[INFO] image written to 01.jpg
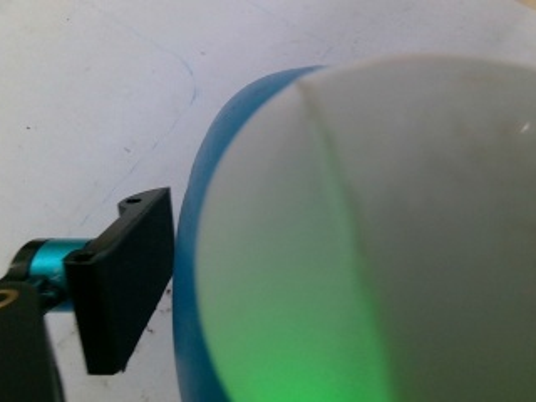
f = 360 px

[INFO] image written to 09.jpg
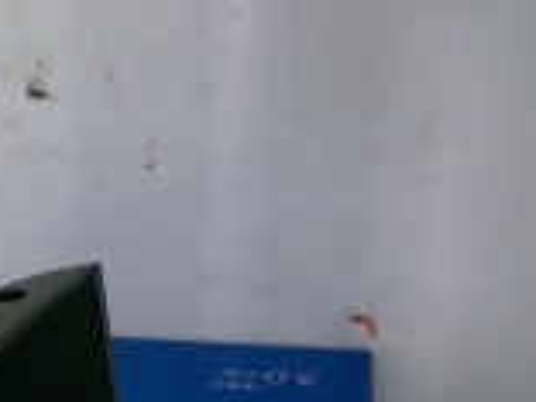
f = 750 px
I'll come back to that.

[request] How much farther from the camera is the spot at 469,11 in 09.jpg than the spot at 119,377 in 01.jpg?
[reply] 4.9 cm
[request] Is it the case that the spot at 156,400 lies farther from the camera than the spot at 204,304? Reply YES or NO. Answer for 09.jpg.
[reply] NO
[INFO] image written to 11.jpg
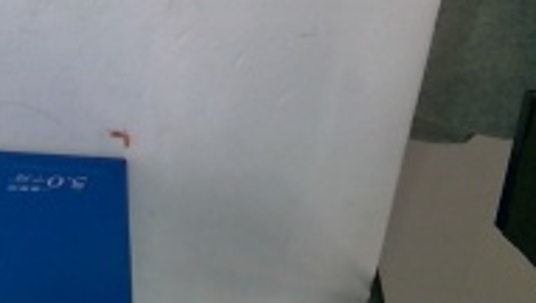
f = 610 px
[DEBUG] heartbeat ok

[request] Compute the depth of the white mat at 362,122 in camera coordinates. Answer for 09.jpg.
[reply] 25.4 cm
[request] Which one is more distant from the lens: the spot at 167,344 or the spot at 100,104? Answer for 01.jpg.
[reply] the spot at 100,104
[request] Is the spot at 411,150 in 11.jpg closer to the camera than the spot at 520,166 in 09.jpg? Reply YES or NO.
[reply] NO
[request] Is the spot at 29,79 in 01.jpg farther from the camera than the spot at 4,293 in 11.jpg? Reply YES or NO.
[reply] YES
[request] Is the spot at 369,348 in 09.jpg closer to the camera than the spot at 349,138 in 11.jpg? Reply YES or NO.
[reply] YES
